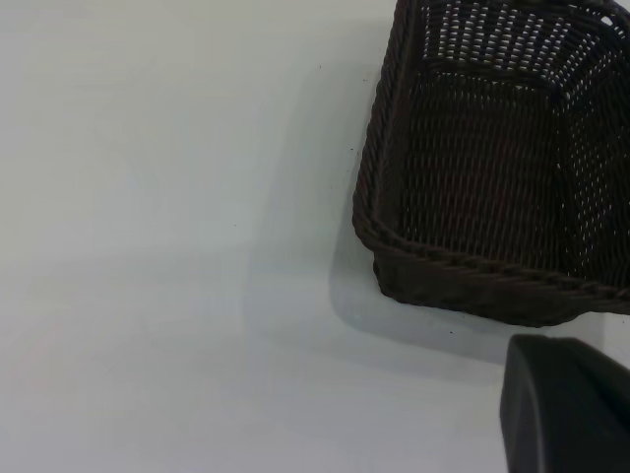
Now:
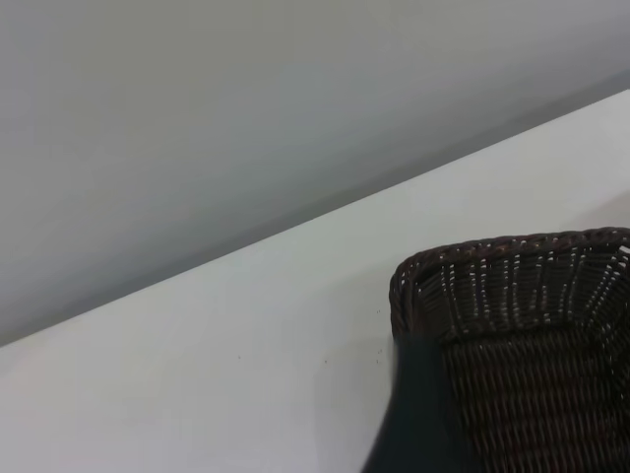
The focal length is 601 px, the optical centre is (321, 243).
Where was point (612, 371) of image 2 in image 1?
[558, 131]
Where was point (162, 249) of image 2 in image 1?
out of view
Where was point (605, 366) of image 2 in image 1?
[554, 126]
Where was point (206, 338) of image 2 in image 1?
[221, 23]
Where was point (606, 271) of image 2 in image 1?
[585, 39]
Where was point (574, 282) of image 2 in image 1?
[555, 46]
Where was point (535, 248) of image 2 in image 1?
out of view
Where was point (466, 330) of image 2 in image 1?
[449, 71]
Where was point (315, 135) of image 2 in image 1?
out of view
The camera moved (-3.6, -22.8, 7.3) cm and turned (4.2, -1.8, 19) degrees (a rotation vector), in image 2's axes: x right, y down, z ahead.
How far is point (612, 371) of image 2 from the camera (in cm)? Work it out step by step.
In image 1: (558, 131)
Lens distortion: small
Without the rotation = (558, 131) rotated by (-4.2, 1.8, -19) degrees = (534, 101)
Disparity in y = 101 - 371 = -270 px
Pixels from centre = 101 - 243 = -142 px
Depth = (focal length * move down - pixels from centre * move ahead) / disparity = (601 * (-22.8) - (-142) * 7.3) / (-270) = (-13702.8 - (-1036.6)) / (-270) = -12666.2 / (-270) = 46.9 cm
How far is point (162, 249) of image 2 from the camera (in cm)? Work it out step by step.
In image 1: out of view, so can't triangulate
Estimated depth: about 67.0 cm
